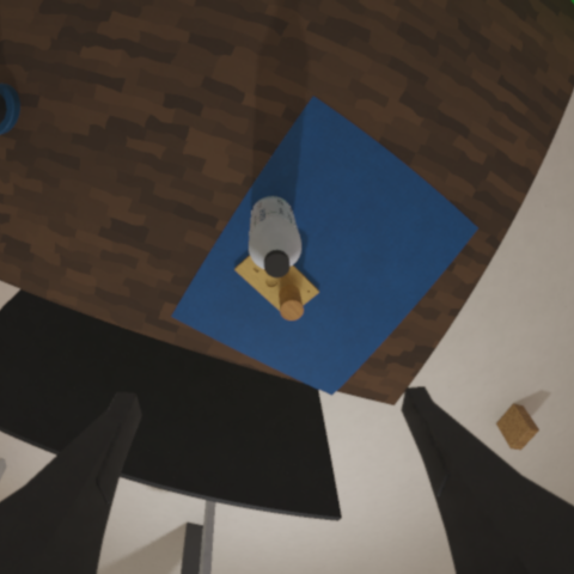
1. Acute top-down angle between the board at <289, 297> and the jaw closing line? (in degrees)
47
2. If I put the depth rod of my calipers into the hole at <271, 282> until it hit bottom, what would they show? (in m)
0.006
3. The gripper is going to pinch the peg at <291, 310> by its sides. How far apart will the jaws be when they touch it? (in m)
0.038
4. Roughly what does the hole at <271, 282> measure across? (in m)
0.020
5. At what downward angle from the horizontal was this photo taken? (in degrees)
62
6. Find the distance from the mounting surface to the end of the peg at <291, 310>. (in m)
0.055
